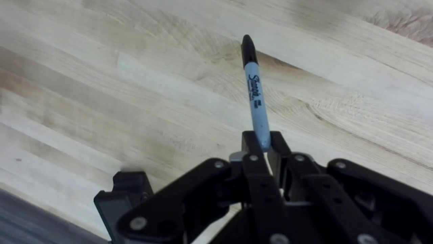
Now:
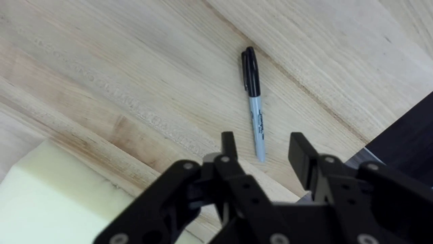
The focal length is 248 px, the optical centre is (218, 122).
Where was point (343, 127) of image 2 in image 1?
out of view
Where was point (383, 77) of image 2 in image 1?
out of view
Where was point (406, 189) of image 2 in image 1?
on the gripper
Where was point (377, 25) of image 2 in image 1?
out of view
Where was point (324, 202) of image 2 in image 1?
on the gripper
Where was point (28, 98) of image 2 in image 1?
hidden
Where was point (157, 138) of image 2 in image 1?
hidden
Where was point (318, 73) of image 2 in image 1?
out of view
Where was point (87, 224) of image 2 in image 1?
out of view
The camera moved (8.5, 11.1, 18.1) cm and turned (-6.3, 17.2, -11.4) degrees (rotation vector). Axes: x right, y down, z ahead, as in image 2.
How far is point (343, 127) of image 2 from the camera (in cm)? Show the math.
Match in image 1: out of view, so can't triangulate
Depth by eye ≈ 29.1 cm
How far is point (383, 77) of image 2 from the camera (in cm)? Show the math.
Match in image 1: out of view, so can't triangulate
Depth by eye ≈ 26.5 cm
